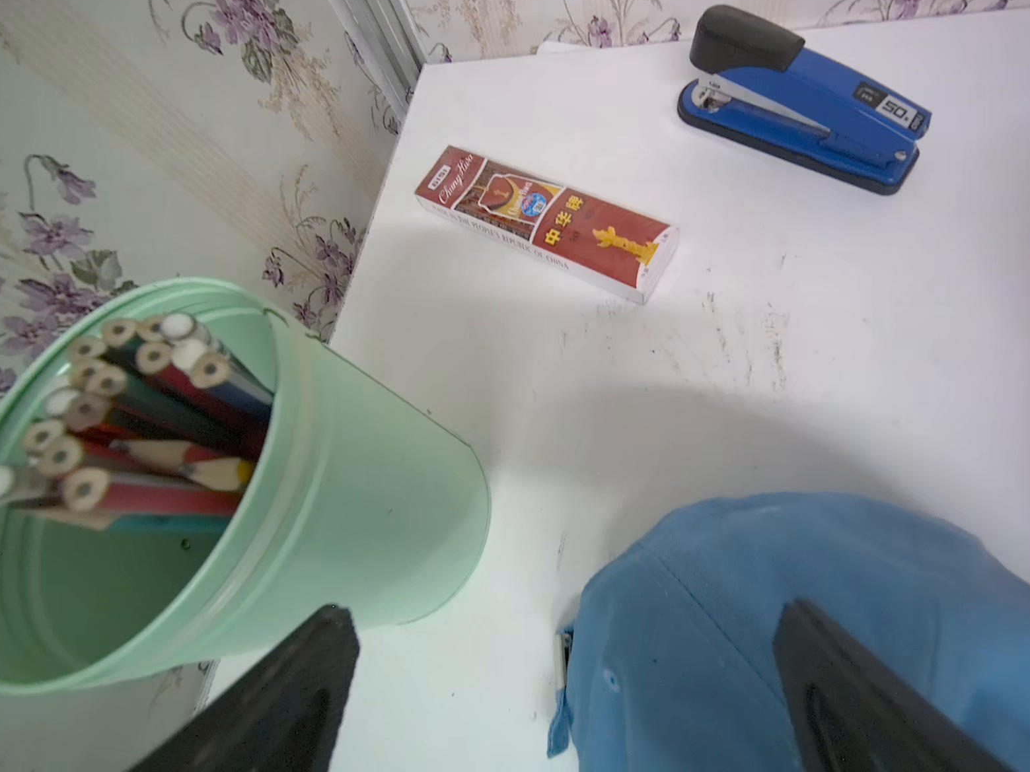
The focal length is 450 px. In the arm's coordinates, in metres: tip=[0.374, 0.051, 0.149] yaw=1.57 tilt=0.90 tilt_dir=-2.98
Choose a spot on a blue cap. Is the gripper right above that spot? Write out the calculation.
Blue cap: pixel (674, 699)
Spot straight below the gripper: (604, 607)
Gap right in the image ≈ 0.021 m
Gap up in the image ≈ -0.020 m
Image right, in the arm's axes = (cos(yaw), sin(yaw)) = (cos(1.57), sin(1.57)) = (0.001, 1.000)
Image up, in the arm's axes = (-sin(yaw), cos(yaw)) = (-1.000, 0.001)
Move = gap right × image right + gap up × image up = 0.021 × (0.001, 1.000) + (-0.020) × (-1.000, 0.001) = (0.020, 0.021) m
Target = tip + move = (0.374, 0.051) + (0.020, 0.021) = (0.394, 0.072) m
Distance to move = √(0.020² + 0.021²) = 0.029 m
Lined up (within 0.02 m)? 0.029 ≥ 0.02, so no
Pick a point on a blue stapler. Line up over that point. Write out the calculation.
Blue stapler: pixel (779, 99)
Spot straight below the gripper: (604, 607)
Gap right in the image ≈ 0.113 m
Gap up in the image ≈ 0.261 m
Image right, in the arm's axes = (cos(yaw), sin(yaw)) = (cos(1.57), sin(1.57)) = (0.001, 1.000)
Image up, in the arm's axes = (-sin(yaw), cos(yaw)) = (-1.000, 0.001)
Move = gap right × image right + gap up × image up = 0.113 × (0.001, 1.000) + 0.261 × (-1.000, 0.001) = (-0.261, 0.113) m
Target = tip + move = (0.374, 0.051) + (-0.261, 0.113) = (0.113, 0.164) m
Distance to move = √((-0.261)² + 0.113²) = 0.284 m
Lined up already (within 0.02 m)? 0.284 ≥ 0.02, so no
